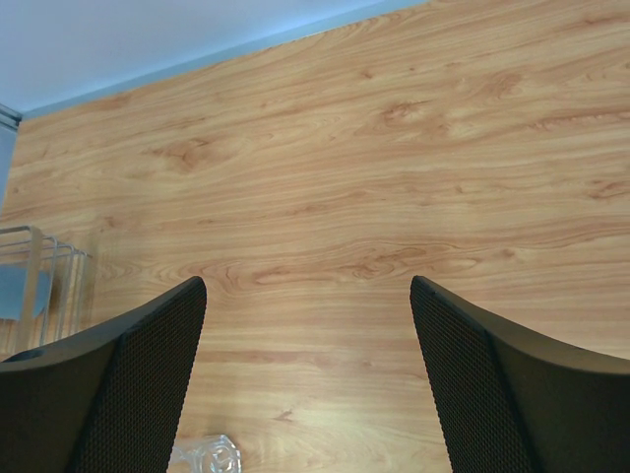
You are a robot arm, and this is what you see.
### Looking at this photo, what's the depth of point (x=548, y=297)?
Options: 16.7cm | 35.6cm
35.6cm

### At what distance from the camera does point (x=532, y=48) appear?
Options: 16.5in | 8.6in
16.5in

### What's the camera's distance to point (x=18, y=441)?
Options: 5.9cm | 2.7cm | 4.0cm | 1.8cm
5.9cm

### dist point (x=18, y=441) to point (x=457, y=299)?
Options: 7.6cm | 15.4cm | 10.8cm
10.8cm

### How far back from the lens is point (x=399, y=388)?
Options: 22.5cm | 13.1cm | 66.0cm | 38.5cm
38.5cm

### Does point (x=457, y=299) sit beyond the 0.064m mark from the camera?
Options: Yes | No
Yes

